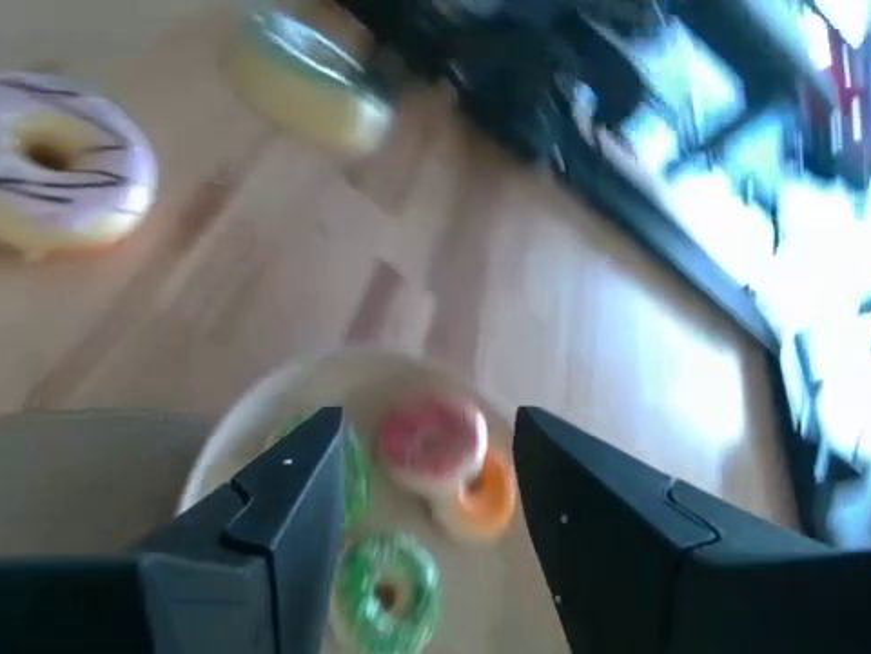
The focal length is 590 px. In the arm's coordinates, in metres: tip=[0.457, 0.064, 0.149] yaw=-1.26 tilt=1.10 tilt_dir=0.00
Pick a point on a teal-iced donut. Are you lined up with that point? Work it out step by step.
Teal-iced donut: pixel (387, 593)
Spot straight below the gripper: (193, 597)
Gap right in the image ~ 0.068 m
Gap up in the image ~ 0.005 m
Image right, in the arm's axes = (cos(yaw), sin(yaw)) = (cos(-1.26), sin(-1.26)) = (0.306, -0.952)
Image up, in the arm's axes = (-sin(yaw), cos(yaw)) = (0.952, 0.306)
Move = gap right * image right + gap up * image up = 0.068 * (0.306, -0.952) + 0.005 * (0.952, 0.306) = (0.026, -0.063) m
Goal = tip + move = (0.457, 0.064) + (0.026, -0.063) = (0.483, 0.001) m
Distance to move = sqrt(0.026**2 + (-0.063)**2) = 0.068 m
Lined up (within 0.02 m)? 0.068 >= 0.02, so no
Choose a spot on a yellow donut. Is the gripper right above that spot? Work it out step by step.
Yellow donut: pixel (294, 75)
Spot straight below the gripper: (193, 597)
Gap right in the image ~ -0.025 m (as if seen from straight overhead; perspective puts the point's pixel right of the landing spot)
Gap up in the image ~ 0.165 m
Image right, in the arm's axes = (cos(yaw), sin(yaw)) = (cos(-1.26), sin(-1.26)) = (0.306, -0.952)
Image up, in the arm's axes = (-sin(yaw), cos(yaw)) = (0.952, 0.306)
Move = gap right * image right + gap up * image up = -0.025 * (0.306, -0.952) + 0.165 * (0.952, 0.306) = (0.149, 0.074) m
Goal = tip + move = (0.457, 0.064) + (0.149, 0.074) = (0.606, 0.138) m
Distance to move = sqrt(0.149**2 + 0.074**2) = 0.166 m
Lined up (within 0.02 m)? 0.166 >= 0.02, so no
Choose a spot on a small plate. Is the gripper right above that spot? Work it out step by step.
Small plate: pixel (501, 618)
Spot straight below the gripper: (193, 597)
Gap right in the image ~ 0.138 m
Gap up in the image ~ 0.006 m (as if seen from straight overhead; perspective puts the point's pixel below the landing spot)
Image right, in the arm's axes = (cos(yaw), sin(yaw)) = (cos(-1.26), sin(-1.26)) = (0.306, -0.952)
Image up, in the arm's axes = (-sin(yaw), cos(yaw)) = (0.952, 0.306)
Move = gap right * image right + gap up * image up = 0.138 * (0.306, -0.952) + 0.006 * (0.952, 0.306) = (0.048, -0.130) m
Goal = tip + move = (0.457, 0.064) + (0.048, -0.130) = (0.505, -0.066) m
Distance to move = sqrt(0.048**2 + (-0.130)**2) = 0.139 m
Lined up (within 0.02 m)? 0.139 >= 0.02, so no
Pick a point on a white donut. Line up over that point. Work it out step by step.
White donut: pixel (40, 160)
Spot straight below the gripper: (193, 597)
Gap right in the image ~ -0.102 m
Gap up in the image ~ 0.150 m
Image right, in the arm's axes = (cos(yaw), sin(yaw)) = (cos(-1.26), sin(-1.26)) = (0.306, -0.952)
Image up, in the arm's axes = (-sin(yaw), cos(yaw)) = (0.952, 0.306)
Move = gap right * image right + gap up * image up = -0.102 * (0.306, -0.952) + 0.150 * (0.952, 0.306) = (0.112, 0.143) m
Goal = tip + move = (0.457, 0.064) + (0.112, 0.143) = (0.569, 0.207) m
Distance to move = sqrt(0.112**2 + 0.143**2) = 0.182 m
Lined up already (within 0.02 m)? 0.182 >= 0.02, so no
